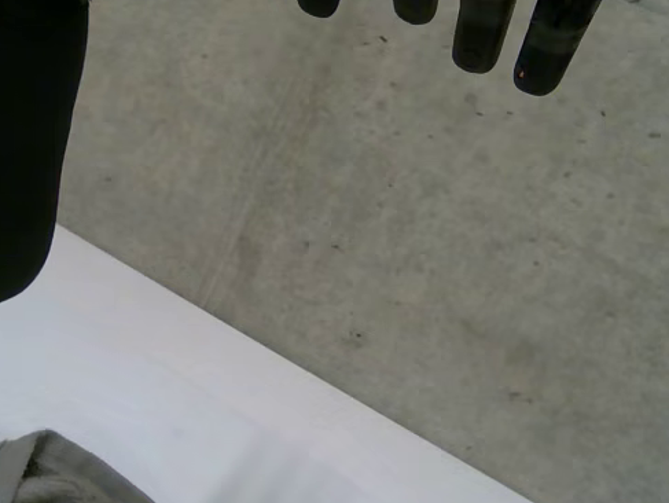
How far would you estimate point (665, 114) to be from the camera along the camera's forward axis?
0.595m

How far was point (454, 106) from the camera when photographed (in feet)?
2.117

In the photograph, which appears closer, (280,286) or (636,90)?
(636,90)

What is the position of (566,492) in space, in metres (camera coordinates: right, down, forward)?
(0.280, 0.292, 0.680)

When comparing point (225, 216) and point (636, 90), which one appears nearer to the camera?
point (636, 90)

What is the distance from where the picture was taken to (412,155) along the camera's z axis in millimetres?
664

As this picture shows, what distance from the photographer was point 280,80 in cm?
68.9

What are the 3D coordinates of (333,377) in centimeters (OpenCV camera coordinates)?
(-0.3, 16.6, 72.8)

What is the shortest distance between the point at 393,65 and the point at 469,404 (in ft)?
1.409

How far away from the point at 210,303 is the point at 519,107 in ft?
1.548

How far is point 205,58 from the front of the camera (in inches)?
27.85

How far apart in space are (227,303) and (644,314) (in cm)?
51.3

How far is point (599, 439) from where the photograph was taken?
662 mm

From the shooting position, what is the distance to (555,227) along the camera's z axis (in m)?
0.638

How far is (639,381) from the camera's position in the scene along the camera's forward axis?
643 mm

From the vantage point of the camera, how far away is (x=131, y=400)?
0.505 meters

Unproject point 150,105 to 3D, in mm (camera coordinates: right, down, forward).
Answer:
(-258, -205, 735)

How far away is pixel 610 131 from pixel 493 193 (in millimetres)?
140

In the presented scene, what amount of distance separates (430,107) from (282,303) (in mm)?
315

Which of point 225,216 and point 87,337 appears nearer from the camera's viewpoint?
point 87,337

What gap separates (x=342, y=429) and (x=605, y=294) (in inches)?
13.32
